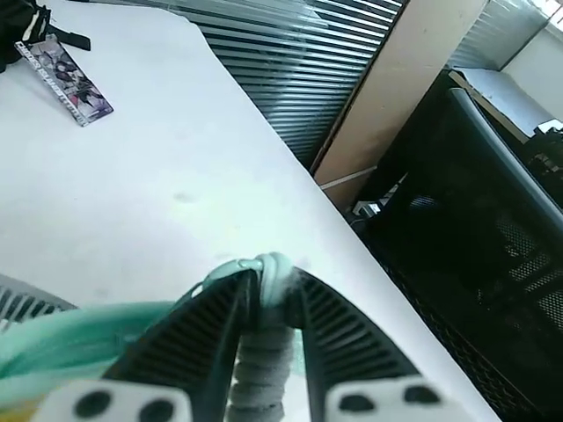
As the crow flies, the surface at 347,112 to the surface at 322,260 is 78.0 centimeters.
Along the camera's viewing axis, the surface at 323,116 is 130.3 centimeters out.
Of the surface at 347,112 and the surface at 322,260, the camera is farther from the surface at 347,112.
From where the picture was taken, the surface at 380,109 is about 126.7 centimeters away.
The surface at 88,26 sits 57.8 centimeters from the camera.
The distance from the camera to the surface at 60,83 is 44.3 centimeters.
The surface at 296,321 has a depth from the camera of 11.7 centimeters.
